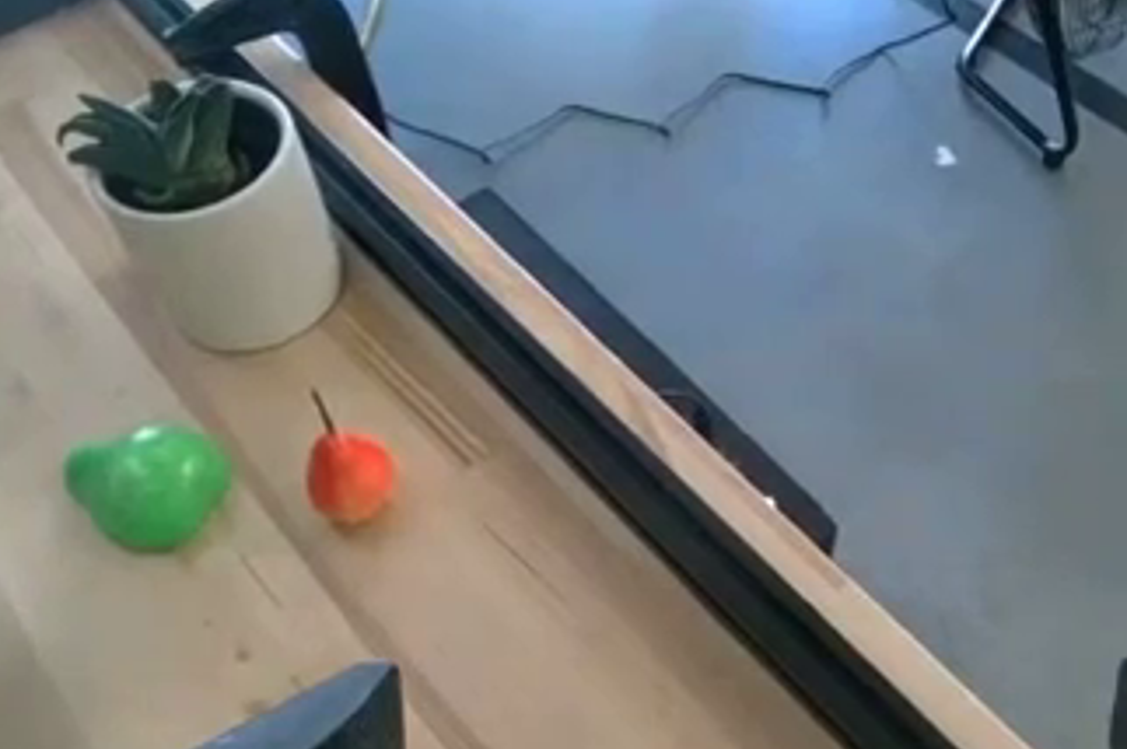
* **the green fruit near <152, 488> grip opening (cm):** 5.2
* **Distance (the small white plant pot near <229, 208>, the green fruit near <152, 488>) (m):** 0.102
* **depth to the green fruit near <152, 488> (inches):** 15.7
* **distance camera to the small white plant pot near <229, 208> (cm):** 39.7
